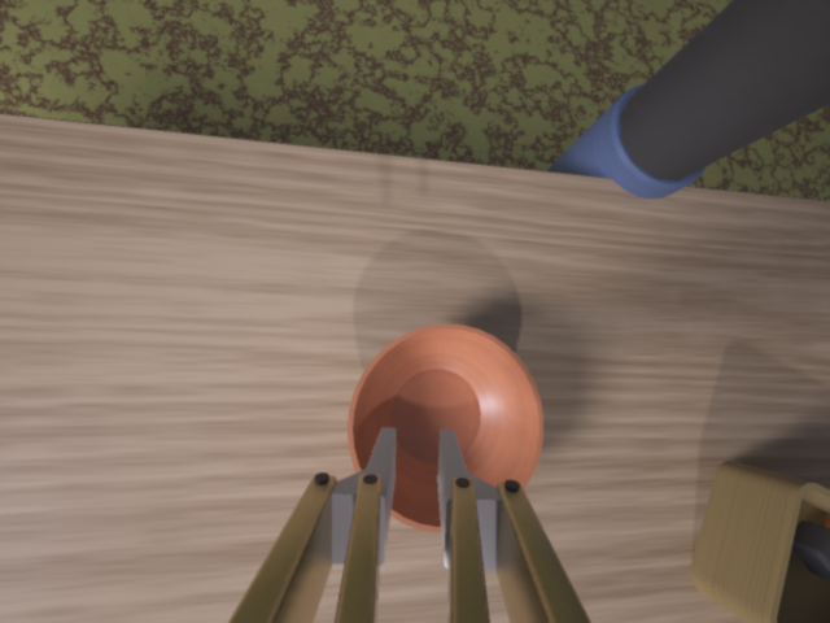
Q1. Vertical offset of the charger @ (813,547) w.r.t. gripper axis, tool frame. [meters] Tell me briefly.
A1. 0.119 metres down relative to the gripper axis.

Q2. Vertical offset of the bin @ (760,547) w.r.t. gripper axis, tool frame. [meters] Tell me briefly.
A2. 0.098 metres down relative to the gripper axis.

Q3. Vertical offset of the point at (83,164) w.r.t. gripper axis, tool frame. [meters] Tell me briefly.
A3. 0.143 metres up relative to the gripper axis.

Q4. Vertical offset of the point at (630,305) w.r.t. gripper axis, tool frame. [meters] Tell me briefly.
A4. 0.047 metres up relative to the gripper axis.

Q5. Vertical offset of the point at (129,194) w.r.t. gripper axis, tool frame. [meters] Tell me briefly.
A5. 0.125 metres up relative to the gripper axis.

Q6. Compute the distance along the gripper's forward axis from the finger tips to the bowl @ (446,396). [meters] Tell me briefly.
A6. Roughly 0.091 metres.

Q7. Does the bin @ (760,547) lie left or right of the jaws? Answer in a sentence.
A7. That's right.

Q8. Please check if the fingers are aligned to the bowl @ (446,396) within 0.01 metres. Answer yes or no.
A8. no

